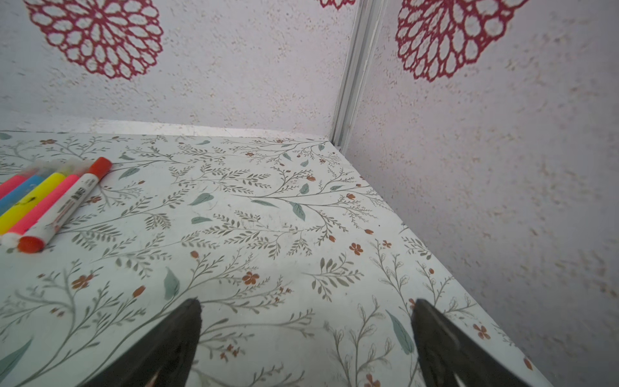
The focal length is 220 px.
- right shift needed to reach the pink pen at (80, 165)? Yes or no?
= No
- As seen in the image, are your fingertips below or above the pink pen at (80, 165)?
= Below
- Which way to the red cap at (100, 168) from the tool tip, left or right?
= left
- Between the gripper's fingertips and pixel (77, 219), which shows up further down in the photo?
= The gripper's fingertips
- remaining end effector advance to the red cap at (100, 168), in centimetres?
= 20.4
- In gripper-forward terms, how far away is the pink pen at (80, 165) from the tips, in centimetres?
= 20.1
